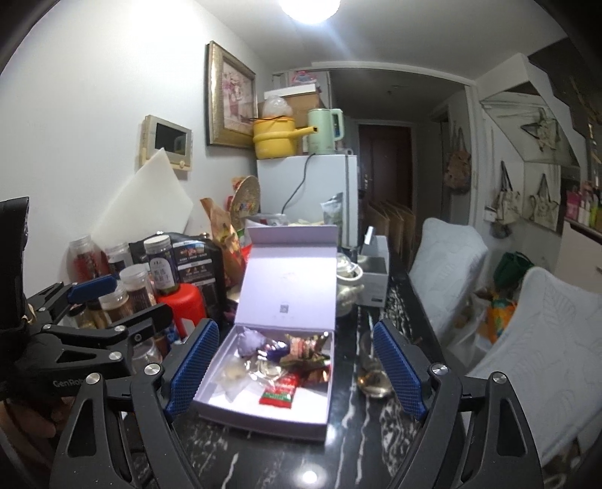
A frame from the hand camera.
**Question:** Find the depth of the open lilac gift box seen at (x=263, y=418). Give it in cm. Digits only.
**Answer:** 27.3

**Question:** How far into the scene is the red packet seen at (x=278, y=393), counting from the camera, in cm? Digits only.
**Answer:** 36.0

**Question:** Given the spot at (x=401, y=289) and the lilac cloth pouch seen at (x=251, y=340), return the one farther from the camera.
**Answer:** spot at (x=401, y=289)

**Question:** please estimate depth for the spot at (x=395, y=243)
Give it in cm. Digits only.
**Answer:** 113.9

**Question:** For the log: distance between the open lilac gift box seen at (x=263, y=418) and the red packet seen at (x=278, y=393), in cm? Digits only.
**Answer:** 9.0

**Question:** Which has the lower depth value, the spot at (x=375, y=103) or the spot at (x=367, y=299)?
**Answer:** spot at (x=367, y=299)

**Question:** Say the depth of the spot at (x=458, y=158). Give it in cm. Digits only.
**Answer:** 165.5

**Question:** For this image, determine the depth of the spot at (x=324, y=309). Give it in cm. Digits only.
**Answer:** 48.5

